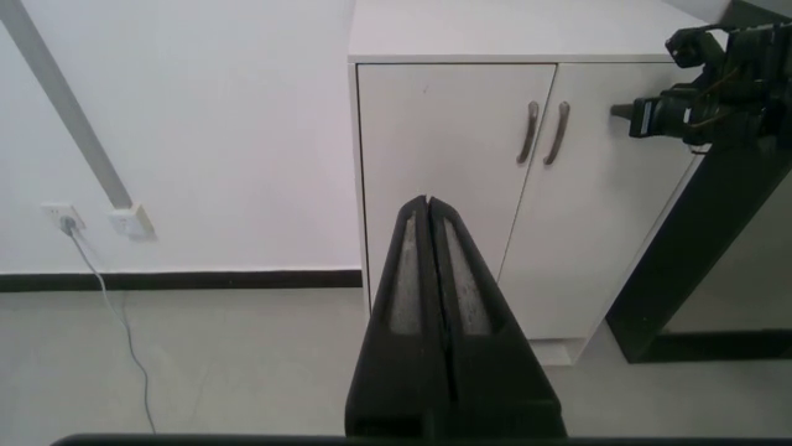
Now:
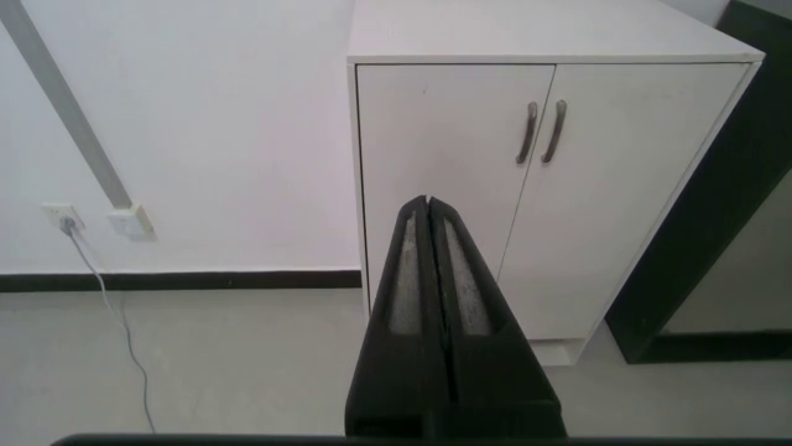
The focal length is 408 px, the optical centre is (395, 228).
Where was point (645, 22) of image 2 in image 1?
[646, 22]
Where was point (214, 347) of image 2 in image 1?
[215, 347]
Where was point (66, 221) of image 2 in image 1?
[66, 221]
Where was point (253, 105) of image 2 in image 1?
[253, 105]
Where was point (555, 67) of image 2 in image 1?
[556, 66]
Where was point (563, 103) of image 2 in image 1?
[566, 105]
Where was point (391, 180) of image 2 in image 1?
[392, 180]
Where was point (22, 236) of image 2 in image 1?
[23, 235]
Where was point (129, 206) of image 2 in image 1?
[129, 206]
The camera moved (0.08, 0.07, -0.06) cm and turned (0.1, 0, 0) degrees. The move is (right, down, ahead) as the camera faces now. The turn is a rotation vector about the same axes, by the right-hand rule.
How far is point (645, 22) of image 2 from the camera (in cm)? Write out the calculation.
In image 1: (646, 22)
Lens distortion: small
Corrected for the turn = (646, 22) rotated by (-0.1, 0, 0) degrees = (646, 23)
Shift in x = 646 - 645 = 1 px, too small to triangulate
Depth by eye ≈ 60.9 cm
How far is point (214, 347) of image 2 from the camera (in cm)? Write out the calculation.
In image 1: (215, 347)
Lens distortion: small
Corrected for the turn = (215, 347) rotated by (-0.1, 0, 0) degrees = (215, 348)
Shift in x = 215 - 214 = 1 px, too small to triangulate
Depth by eye ≈ 111.6 cm
